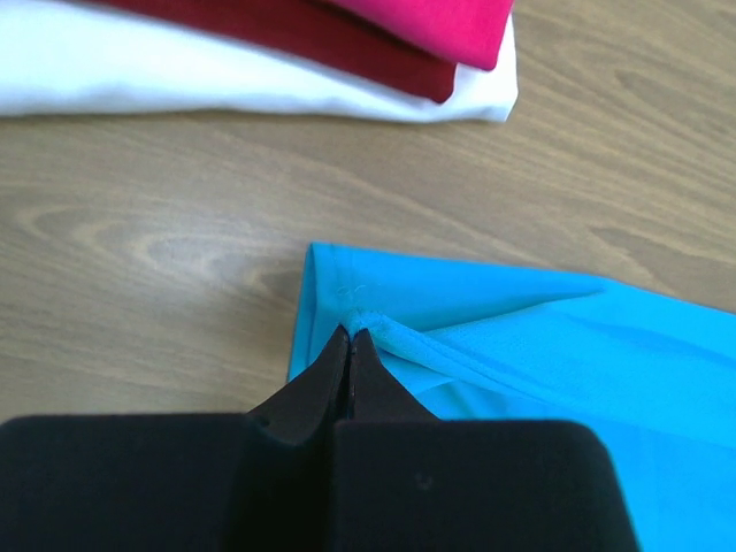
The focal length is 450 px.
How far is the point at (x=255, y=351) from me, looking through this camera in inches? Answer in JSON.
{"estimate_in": 8}
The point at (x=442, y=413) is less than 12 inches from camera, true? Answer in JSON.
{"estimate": true}
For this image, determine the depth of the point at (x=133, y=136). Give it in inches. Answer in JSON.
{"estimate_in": 8}
